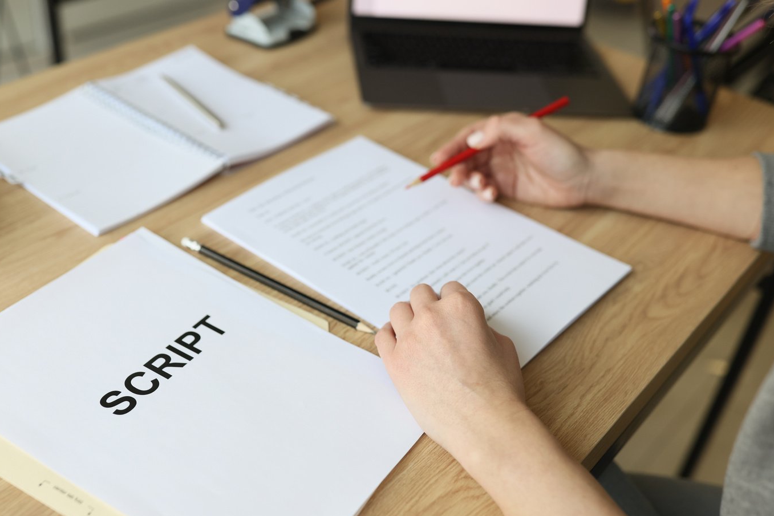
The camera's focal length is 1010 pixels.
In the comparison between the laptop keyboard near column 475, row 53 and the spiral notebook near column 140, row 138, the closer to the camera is the spiral notebook.
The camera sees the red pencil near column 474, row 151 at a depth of 87.5 cm.
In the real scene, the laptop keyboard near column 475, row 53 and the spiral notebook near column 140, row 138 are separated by 37.3 cm, point to point.
